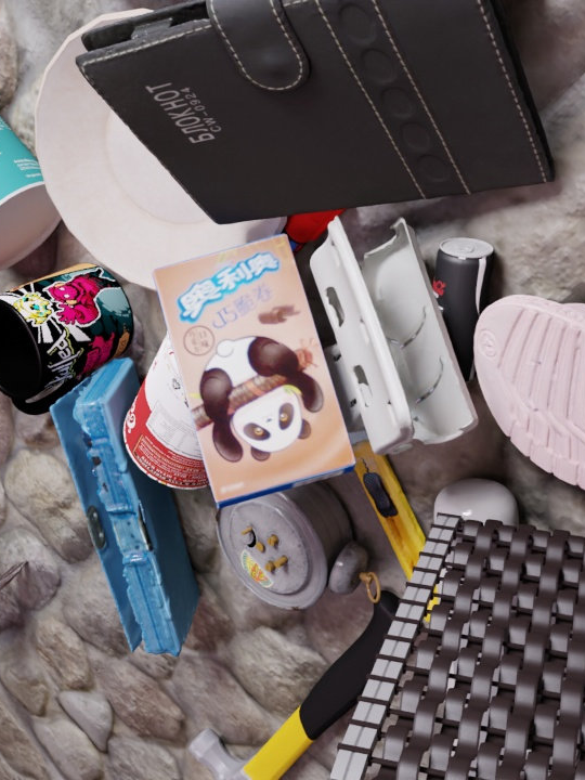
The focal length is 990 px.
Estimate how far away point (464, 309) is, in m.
0.561
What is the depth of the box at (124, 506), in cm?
79.6
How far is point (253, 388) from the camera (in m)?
0.591
